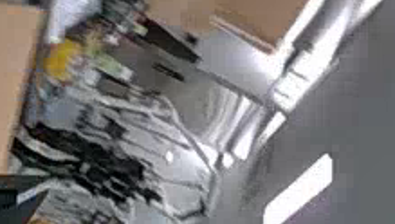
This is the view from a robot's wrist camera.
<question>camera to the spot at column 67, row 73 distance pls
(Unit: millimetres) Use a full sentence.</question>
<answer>Looking through the camera, the spot at column 67, row 73 is about 1127 millimetres away.</answer>
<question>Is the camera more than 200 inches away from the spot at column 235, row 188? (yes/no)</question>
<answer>yes</answer>
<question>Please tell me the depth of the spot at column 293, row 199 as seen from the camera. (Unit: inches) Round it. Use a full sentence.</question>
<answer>The spot at column 293, row 199 appears at a camera distance of 159 inches.</answer>
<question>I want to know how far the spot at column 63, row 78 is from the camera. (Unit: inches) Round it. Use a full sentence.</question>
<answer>The range from the camera to the spot at column 63, row 78 is 45 inches.</answer>
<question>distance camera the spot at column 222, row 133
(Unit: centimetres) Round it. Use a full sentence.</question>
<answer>The estimated depth of the spot at column 222, row 133 from the camera is 523 centimetres.</answer>
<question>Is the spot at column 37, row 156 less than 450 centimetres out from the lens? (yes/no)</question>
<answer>yes</answer>
